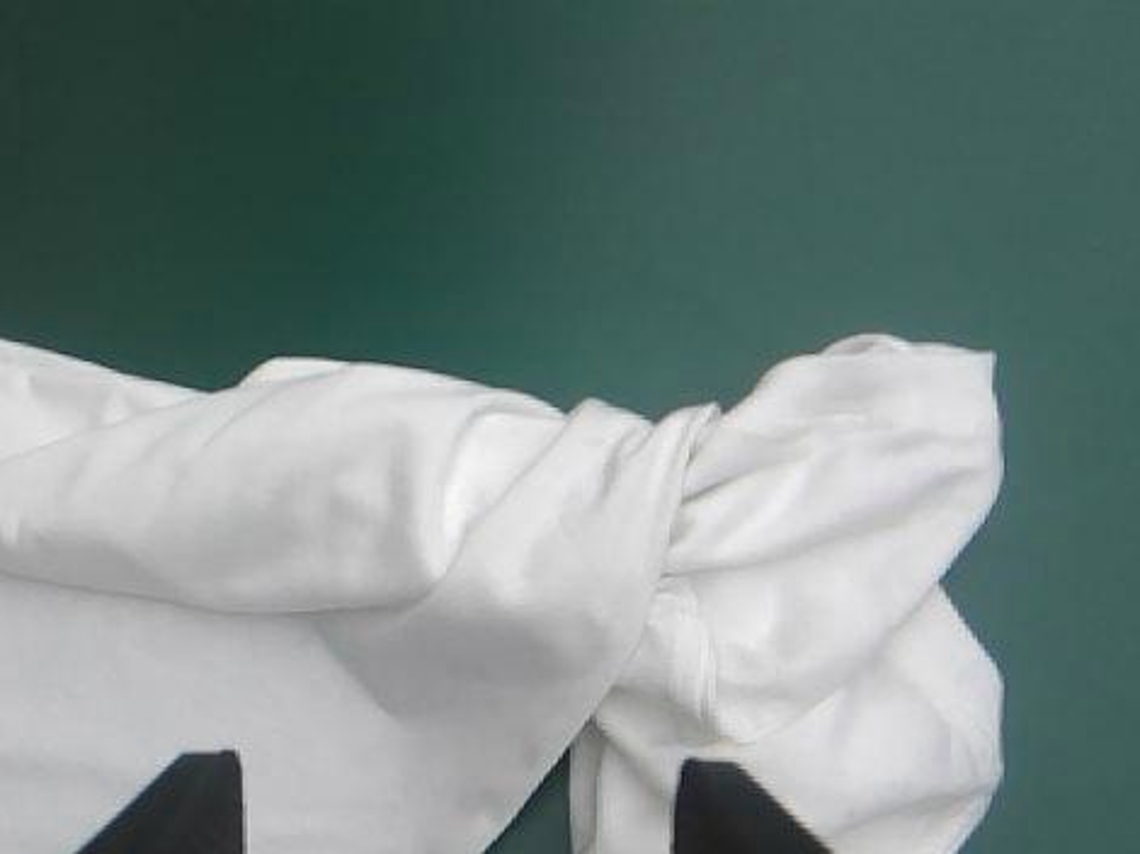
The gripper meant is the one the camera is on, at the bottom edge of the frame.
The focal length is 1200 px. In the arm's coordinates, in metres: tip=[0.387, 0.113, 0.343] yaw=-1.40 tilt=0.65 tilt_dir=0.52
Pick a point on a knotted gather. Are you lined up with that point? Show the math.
Knotted gather: pixel (641, 486)
Where the gripper would land if lowered vertically: (651, 831)
Offset right in the picture ≈ 0.003 m
Offset up in the picture ≈ 0.093 m
Picture right, in the arm's axes = (cos(yaw), sin(yaw)) = (cos(-1.40), sin(-1.40)) = (0.170, -0.985)
Picture up, in the arm's axes = (-sin(yaw), cos(yaw)) = (0.985, 0.170)
Move = offset right · picture right + offset up · picture up = 0.003 · (0.170, -0.985) + 0.093 · (0.985, 0.170) = (0.092, 0.013) m
Target = tip + move = (0.387, 0.113) + (0.092, 0.013) = (0.479, 0.126) m
Length of the move = √(0.092² + 0.013²) = 0.093 m
Lined up (within 0.02 m)? 0.093 ≥ 0.02, so no
